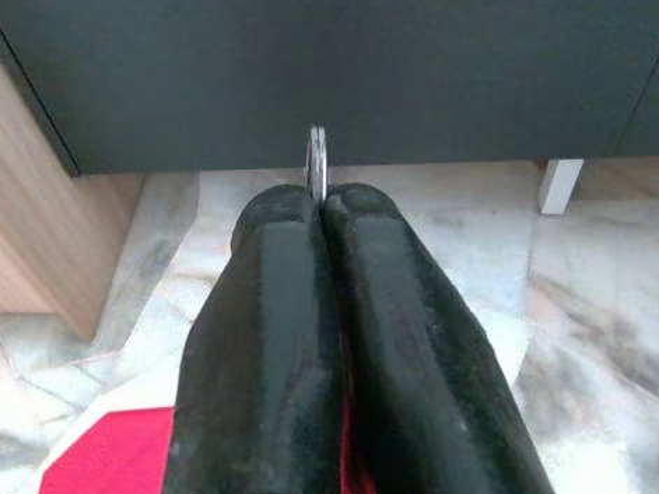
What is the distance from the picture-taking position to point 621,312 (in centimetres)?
88.3

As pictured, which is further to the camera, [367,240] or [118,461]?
[118,461]

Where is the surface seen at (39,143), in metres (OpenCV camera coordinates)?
(-0.406, -0.145, 0.758)

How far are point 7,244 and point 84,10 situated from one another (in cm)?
31.1

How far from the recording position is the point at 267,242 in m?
0.07

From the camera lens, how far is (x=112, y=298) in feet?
3.14

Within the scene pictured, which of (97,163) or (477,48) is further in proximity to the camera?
(97,163)

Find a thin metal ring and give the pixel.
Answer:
(318, 154)

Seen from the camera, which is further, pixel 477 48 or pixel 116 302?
pixel 116 302

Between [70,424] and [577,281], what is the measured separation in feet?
2.64

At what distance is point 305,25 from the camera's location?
2.077 ft

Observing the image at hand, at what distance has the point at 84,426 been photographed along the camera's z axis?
0.82m

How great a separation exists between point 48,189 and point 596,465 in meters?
0.82

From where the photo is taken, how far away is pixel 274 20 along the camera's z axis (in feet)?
2.06

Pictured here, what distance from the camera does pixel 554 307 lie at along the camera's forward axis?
0.90 meters

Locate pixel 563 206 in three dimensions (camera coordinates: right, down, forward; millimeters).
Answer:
(391, -69, 974)

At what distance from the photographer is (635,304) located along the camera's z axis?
2.916 feet

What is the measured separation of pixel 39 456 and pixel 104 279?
287 millimetres
